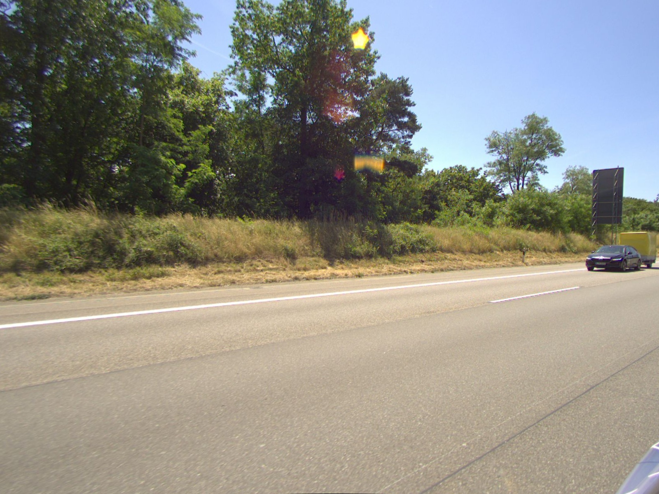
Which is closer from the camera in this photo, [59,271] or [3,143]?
[59,271]

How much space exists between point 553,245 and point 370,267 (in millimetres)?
23560

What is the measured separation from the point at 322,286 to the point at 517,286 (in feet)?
21.1

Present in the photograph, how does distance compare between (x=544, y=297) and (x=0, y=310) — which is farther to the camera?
(x=544, y=297)

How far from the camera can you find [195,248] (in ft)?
50.2

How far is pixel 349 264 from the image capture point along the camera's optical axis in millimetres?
18951

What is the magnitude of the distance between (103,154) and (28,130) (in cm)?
514

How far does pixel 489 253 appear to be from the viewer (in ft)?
88.8

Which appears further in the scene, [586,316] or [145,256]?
[145,256]

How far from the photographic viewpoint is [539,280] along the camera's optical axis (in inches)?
612

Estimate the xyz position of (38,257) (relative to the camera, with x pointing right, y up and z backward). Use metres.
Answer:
(-8.72, -0.31, -12.42)

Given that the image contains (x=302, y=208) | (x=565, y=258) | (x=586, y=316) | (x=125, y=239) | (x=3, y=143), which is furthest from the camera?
(x=565, y=258)

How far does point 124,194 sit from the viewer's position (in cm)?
2041

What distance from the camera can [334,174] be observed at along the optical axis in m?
28.2

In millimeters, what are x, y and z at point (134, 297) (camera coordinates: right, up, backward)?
(-5121, -1272, -10877)

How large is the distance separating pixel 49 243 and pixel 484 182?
4934cm

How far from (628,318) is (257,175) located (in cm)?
2198

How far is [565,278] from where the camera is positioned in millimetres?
16076

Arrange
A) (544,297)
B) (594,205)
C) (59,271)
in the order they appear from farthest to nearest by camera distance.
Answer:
(594,205) > (59,271) > (544,297)

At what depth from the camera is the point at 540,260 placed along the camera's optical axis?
28806mm

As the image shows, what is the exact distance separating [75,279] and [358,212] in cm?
1638

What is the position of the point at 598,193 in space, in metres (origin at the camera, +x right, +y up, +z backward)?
(30.37, 5.80, -45.52)

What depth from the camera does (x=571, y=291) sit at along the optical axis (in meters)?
12.2
